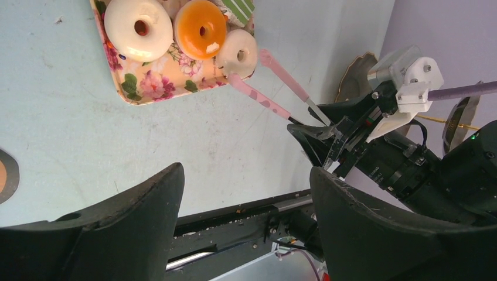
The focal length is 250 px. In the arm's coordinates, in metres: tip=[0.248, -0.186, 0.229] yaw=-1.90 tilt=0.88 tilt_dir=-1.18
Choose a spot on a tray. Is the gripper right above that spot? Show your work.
Tray: at (163, 79)
Going straight down, the gripper lands at: (124, 109)
Gap right in the image ≈ 0.051 m
Gap up in the image ≈ 0.032 m
Image right, in the arm's axes = (cos(yaw), sin(yaw)) = (cos(-1.90), sin(-1.90)) = (-0.323, -0.946)
Image up, in the arm's axes = (-sin(yaw), cos(yaw)) = (0.946, -0.323)
Move = gap right × image right + gap up × image up = 0.051 × (-0.323, -0.946) + 0.032 × (0.946, -0.323) = (0.014, -0.059) m
Target = tip + move = (0.248, -0.186) + (0.014, -0.059) = (0.262, -0.245) m
Length of the move = √(0.014² + (-0.059)²) = 0.061 m
Lined up (within 0.02 m)? 0.061 ≥ 0.02, so no
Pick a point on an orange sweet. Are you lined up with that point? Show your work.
Orange sweet: at (199, 20)
Going straight down, the gripper lands at: (124, 109)
Gap right in the image ≈ 0.088 m
Gap up in the image ≈ 0.101 m
Image right, in the arm's axes = (cos(yaw), sin(yaw)) = (cos(-1.90), sin(-1.90)) = (-0.323, -0.946)
Image up, in the arm's axes = (-sin(yaw), cos(yaw)) = (0.946, -0.323)
Move = gap right × image right + gap up × image up = 0.088 × (-0.323, -0.946) + 0.101 × (0.946, -0.323) = (0.067, -0.116) m
Target = tip + move = (0.248, -0.186) + (0.067, -0.116) = (0.315, -0.302) m
Length of the move = √(0.067² + (-0.116)²) = 0.134 m
Lined up (within 0.02 m)? 0.134 ≥ 0.02, so no
